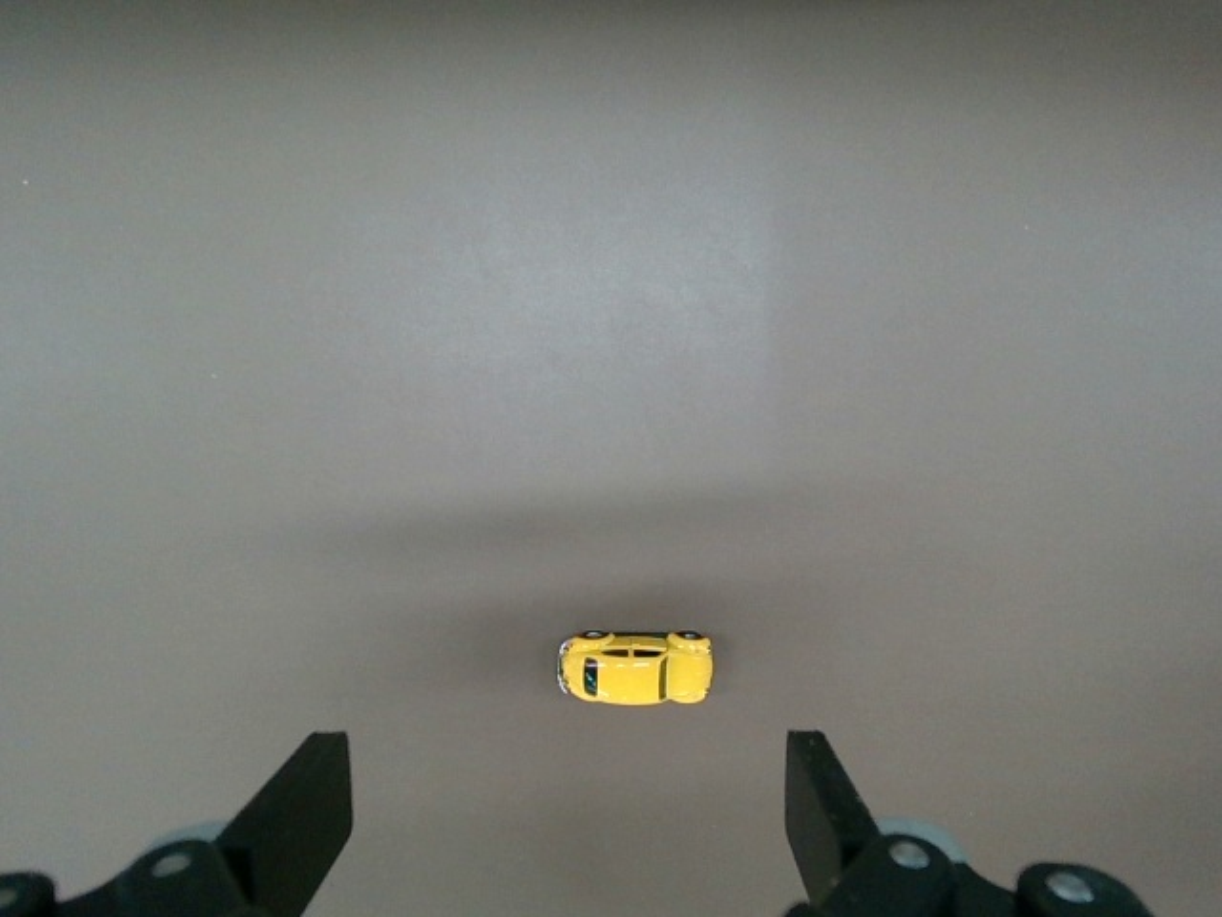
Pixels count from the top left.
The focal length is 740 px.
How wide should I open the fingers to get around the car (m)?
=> 0.047 metres
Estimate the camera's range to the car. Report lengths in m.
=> 0.498 metres
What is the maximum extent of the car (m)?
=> 0.108 metres
